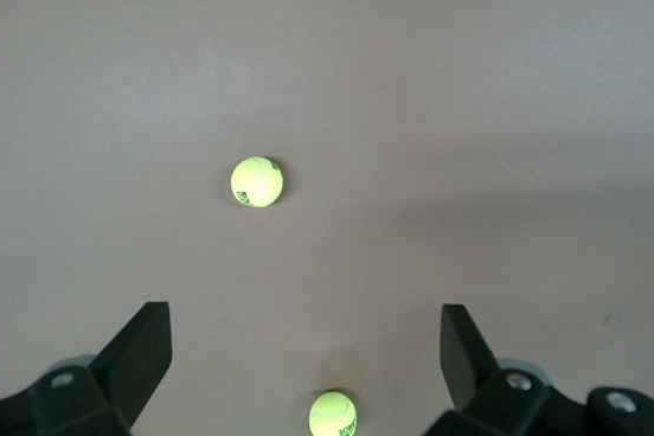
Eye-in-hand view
The real-world width of the ball at pixel [257, 178] is close to 6.7cm.
